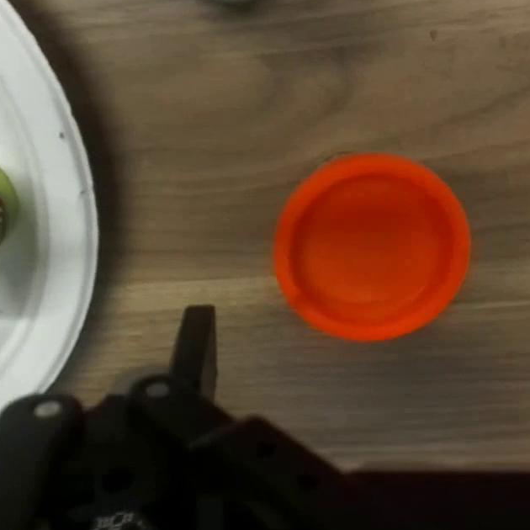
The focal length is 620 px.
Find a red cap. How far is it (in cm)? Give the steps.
Position in the image: (373, 241)
Opposite edges: (275, 237), (469, 257)
Size in the image = sqrt((469 - 275)**2 + (257 - 237)**2) = 195 px
Physical size ~ 5.1 cm
Distance from the camera = focal length * physical size / size in the image = 620 * 5.1 / 195 = 16.2 cm
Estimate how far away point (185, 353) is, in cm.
13.0
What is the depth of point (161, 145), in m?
0.21
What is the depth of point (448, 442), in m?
0.24
